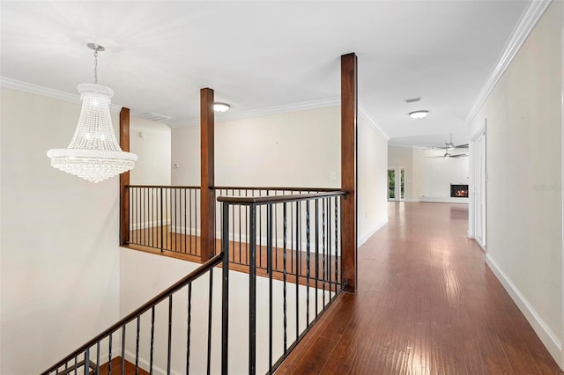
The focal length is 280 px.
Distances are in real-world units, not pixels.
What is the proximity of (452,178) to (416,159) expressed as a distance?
181 centimetres

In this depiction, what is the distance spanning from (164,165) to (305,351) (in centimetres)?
648

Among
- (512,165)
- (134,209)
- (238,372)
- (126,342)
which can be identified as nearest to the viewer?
(512,165)

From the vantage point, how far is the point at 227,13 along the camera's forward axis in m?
2.05

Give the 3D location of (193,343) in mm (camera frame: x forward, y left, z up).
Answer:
(3912, 1255, -2217)

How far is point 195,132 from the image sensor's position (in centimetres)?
559

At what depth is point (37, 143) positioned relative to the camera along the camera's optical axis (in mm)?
3717

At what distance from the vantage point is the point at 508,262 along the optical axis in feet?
8.89

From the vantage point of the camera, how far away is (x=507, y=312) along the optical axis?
233 centimetres

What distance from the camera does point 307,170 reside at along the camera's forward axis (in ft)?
14.4

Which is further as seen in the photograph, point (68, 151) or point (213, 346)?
point (213, 346)

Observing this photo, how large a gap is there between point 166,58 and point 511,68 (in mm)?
3310

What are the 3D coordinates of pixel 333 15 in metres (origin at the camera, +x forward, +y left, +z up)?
(2.05, -0.38, 1.28)

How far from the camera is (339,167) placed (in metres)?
4.12

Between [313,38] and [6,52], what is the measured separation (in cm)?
298

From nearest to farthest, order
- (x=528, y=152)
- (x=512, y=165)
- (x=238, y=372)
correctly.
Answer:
1. (x=528, y=152)
2. (x=512, y=165)
3. (x=238, y=372)

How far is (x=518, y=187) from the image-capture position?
2.36 metres

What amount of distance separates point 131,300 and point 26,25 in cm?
397

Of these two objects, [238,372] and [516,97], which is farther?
[238,372]

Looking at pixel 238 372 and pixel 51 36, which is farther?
pixel 238 372

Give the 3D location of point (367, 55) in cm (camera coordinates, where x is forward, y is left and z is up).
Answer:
(268, -83, 128)

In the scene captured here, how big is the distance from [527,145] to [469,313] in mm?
1430

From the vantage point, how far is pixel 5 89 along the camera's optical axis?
3424 mm
